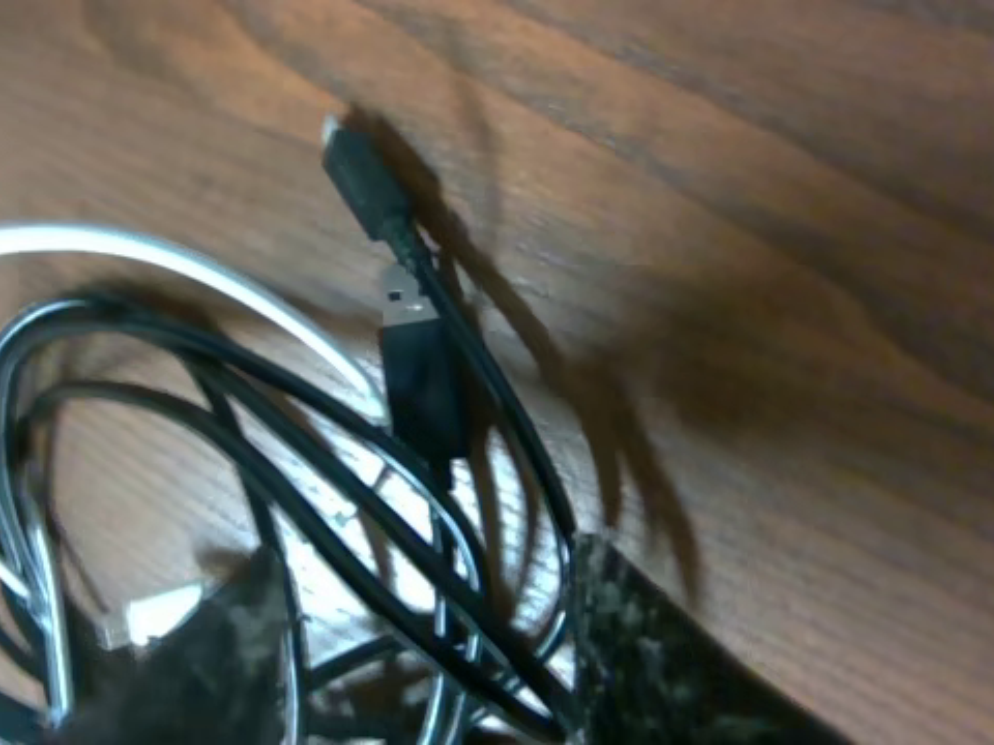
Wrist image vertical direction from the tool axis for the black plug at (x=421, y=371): up
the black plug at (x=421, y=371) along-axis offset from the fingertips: 4.7 cm
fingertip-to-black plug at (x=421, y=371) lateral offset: right 0.2 cm
